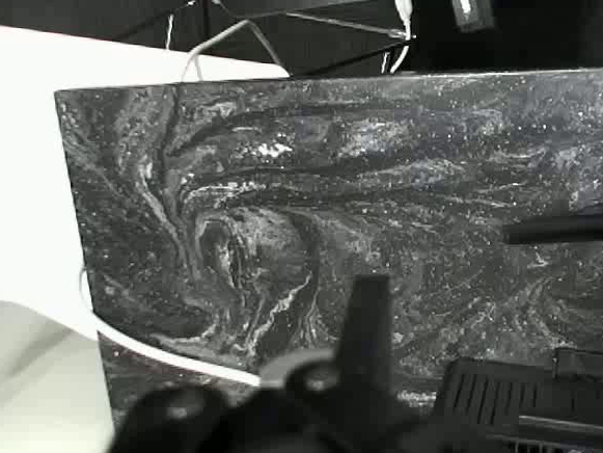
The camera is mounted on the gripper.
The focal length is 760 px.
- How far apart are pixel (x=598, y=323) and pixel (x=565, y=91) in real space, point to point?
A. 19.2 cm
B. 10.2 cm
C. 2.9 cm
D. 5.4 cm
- A. 19.2 cm
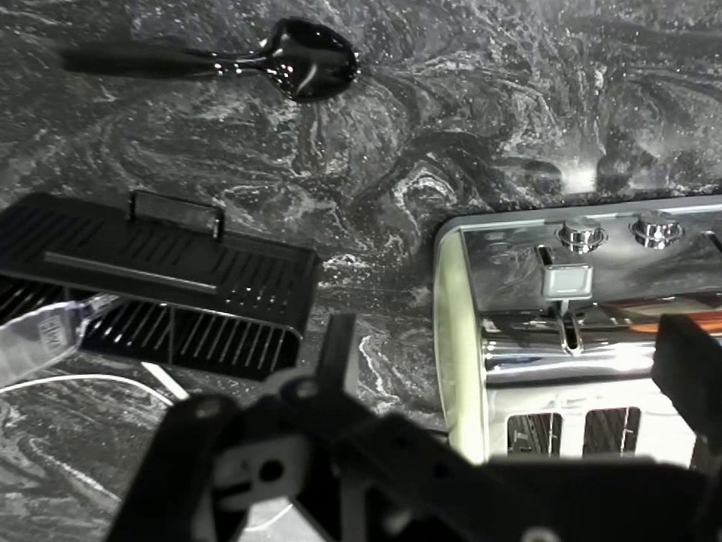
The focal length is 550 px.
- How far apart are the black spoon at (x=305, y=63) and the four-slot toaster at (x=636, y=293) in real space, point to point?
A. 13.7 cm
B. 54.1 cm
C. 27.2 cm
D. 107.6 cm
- C. 27.2 cm
